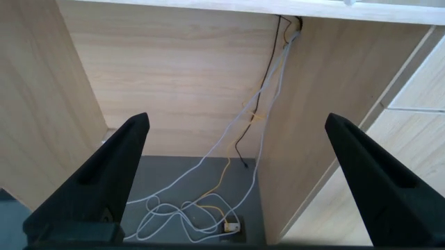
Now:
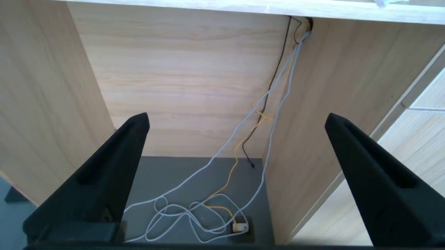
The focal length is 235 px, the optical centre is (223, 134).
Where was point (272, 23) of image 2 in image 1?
[262, 23]
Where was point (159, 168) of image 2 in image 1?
[152, 167]
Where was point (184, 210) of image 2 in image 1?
[176, 210]
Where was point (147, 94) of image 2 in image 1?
[138, 93]
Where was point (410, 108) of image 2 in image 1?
[388, 108]
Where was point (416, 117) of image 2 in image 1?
[395, 116]
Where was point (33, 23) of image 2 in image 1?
[20, 21]
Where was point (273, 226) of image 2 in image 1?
[265, 226]
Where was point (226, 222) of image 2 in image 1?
[217, 222]
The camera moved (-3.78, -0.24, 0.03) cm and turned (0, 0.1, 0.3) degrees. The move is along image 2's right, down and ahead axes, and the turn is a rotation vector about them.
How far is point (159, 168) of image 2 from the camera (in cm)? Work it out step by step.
In image 1: (152, 167)
Lens distortion: small
Without the rotation = (152, 167) rotated by (0, -0.1, -0.3) degrees = (152, 167)
Parallax in x = 152 - 159 = -7 px, too small to triangulate
Depth: about 125.3 cm
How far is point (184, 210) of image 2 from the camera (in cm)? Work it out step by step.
In image 1: (176, 210)
Lens distortion: small
Without the rotation = (176, 210) rotated by (0, -0.1, -0.3) degrees = (176, 210)
Parallax in x = 176 - 184 = -8 px, too small to triangulate
Depth: about 112.7 cm
